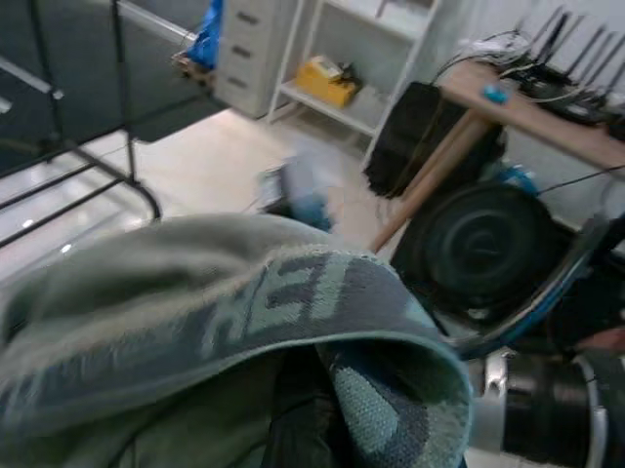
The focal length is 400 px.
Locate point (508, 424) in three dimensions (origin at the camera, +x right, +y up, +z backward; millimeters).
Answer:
(114, -114, -232)

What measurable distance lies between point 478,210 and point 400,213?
0.27 m

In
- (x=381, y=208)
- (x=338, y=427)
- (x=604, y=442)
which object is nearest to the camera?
(x=338, y=427)

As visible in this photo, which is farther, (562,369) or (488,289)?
(488,289)

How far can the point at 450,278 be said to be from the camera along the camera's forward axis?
1.02 metres

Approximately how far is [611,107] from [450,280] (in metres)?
0.70

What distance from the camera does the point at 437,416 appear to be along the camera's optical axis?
2.60 inches

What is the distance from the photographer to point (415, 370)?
6.4 centimetres

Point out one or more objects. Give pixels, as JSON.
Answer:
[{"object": "garment", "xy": [243, 293]}]

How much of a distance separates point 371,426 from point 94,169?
4.675 feet

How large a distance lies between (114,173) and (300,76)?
0.95 metres

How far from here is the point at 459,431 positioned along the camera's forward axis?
0.07m

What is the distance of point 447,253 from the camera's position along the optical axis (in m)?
1.00

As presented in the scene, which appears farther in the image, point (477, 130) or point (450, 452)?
point (477, 130)

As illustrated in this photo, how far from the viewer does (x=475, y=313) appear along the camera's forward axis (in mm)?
1352

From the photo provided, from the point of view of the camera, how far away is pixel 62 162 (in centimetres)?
124.3

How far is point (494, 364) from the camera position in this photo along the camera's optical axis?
0.797ft

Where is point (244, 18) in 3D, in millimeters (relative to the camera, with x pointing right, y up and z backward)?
(-292, 870, -1582)
